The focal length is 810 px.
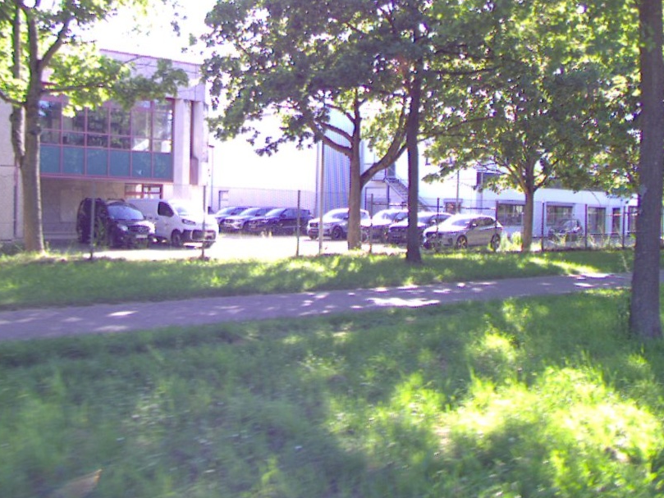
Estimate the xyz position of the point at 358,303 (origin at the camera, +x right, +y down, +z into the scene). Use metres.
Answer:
(0.33, 0.72, 11.24)

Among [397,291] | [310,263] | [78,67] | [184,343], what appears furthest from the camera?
[78,67]

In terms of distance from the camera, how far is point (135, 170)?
3550cm

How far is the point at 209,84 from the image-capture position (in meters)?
21.5

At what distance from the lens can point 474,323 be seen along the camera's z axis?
978 centimetres

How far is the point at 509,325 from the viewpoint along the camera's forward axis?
32.1 ft

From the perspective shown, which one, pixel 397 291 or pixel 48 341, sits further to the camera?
pixel 397 291

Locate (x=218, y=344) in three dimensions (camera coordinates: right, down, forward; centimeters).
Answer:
(-108, 87, 769)

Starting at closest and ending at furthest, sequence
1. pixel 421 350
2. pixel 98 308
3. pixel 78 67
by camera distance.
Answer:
pixel 421 350
pixel 98 308
pixel 78 67

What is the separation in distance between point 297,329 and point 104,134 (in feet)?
102

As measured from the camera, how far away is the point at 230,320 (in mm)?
8778

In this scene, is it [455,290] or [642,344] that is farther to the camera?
[455,290]

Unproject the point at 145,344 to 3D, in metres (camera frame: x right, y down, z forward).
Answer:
(-1.73, 0.85, 7.42)

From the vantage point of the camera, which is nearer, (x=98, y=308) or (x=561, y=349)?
(x=561, y=349)

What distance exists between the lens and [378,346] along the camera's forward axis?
8.00 meters

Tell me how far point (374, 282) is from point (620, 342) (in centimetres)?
582

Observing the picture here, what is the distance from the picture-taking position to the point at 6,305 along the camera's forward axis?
31.3 ft

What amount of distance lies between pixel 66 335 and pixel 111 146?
93.8 feet

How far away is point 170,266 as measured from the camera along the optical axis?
1489cm

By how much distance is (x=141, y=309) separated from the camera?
392 inches

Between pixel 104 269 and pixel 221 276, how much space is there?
2282 mm

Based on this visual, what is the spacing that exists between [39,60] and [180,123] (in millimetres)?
20173

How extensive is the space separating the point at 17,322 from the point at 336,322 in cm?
358
